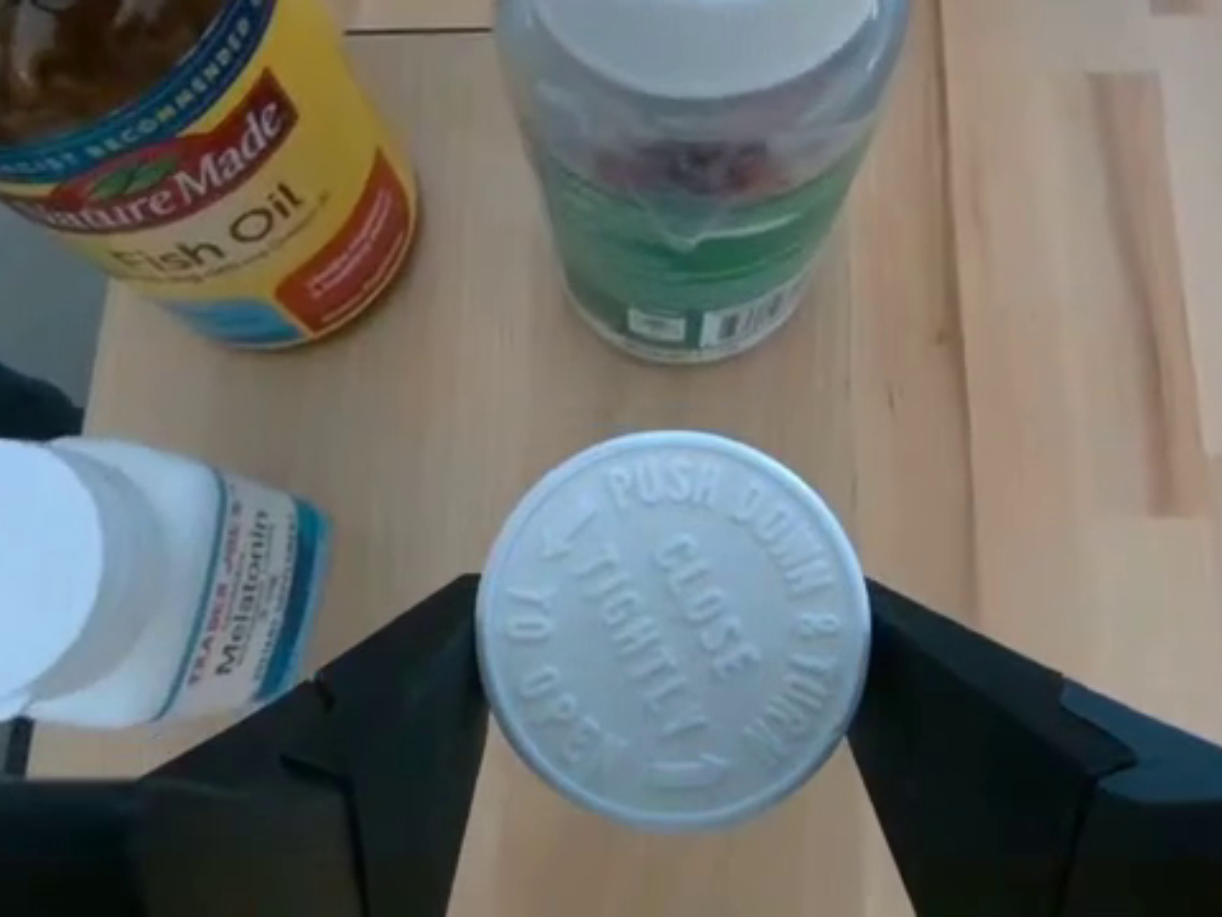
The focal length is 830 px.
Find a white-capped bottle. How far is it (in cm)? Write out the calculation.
Location: (673, 625)
Endpoints: (673, 431), (673, 829)
Apparent size = 829 - 431 = 398 px
Physical size: about 4.1 cm
Distance = focal length * physical size / apparent size = 830 * 4.1 / 398 = 8.6 cm
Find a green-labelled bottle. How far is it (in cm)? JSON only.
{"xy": [703, 154], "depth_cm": 11.5}
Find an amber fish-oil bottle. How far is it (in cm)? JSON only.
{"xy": [166, 154], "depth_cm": 12.9}
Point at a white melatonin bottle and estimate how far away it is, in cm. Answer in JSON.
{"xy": [64, 587], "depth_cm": 11.8}
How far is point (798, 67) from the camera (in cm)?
10.7
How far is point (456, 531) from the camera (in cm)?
19.8
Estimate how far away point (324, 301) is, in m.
0.187
